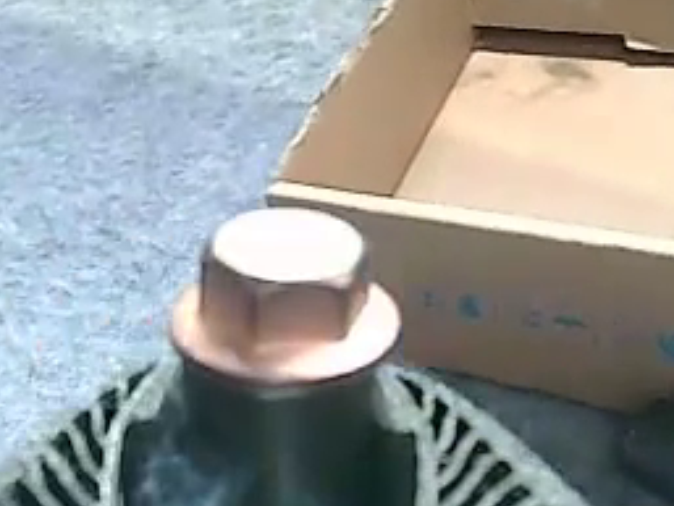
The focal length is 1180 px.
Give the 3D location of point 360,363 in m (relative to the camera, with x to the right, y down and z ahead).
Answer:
(0.002, 0.010, 0.105)

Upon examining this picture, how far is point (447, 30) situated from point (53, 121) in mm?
137

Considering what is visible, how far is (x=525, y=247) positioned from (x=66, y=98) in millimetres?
215

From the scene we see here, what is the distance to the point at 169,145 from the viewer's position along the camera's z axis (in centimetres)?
37.2

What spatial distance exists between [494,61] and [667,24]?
0.175 feet

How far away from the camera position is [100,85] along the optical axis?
0.40 meters

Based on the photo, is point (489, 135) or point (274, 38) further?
point (274, 38)

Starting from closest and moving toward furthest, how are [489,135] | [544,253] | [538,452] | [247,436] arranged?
[247,436], [544,253], [538,452], [489,135]

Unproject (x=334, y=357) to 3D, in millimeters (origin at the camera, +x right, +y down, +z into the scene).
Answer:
(0, 9, 105)

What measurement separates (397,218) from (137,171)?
0.452 feet

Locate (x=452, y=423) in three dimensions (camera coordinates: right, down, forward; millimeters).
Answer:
(11, 16, 114)

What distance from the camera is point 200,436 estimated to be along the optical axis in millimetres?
109

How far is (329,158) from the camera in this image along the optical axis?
287 mm

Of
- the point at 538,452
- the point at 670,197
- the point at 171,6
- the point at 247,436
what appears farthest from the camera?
the point at 171,6

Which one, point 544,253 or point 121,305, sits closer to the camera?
point 544,253

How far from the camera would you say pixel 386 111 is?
0.32 meters

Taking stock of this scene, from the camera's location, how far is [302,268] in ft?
0.34

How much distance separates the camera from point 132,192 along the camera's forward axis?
35.8 centimetres

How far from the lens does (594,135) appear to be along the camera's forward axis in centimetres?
33.1

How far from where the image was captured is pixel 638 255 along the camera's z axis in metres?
0.23

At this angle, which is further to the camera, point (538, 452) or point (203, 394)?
point (538, 452)

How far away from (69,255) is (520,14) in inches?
6.03

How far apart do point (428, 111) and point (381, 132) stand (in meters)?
0.03
